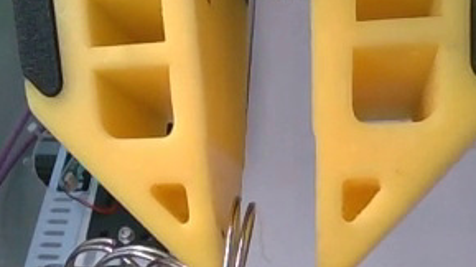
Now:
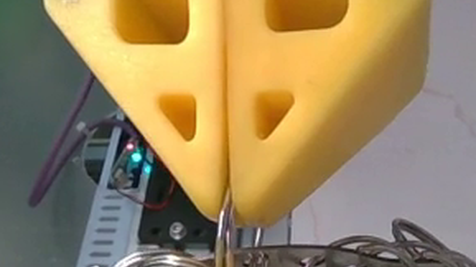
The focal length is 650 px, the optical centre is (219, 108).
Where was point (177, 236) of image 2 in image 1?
[125, 240]
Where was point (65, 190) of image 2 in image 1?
[14, 191]
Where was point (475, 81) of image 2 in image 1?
hidden
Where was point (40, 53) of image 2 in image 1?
out of view
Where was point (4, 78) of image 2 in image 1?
out of view
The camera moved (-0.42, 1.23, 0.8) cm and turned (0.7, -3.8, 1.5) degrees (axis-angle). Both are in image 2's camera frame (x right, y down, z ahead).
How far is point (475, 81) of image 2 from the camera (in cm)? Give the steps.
Match in image 1: hidden, so can't triangulate
Estimated depth ≈ 57.2 cm
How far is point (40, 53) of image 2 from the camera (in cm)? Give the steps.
Match in image 1: out of view, so can't triangulate
Estimated depth ≈ 70.0 cm
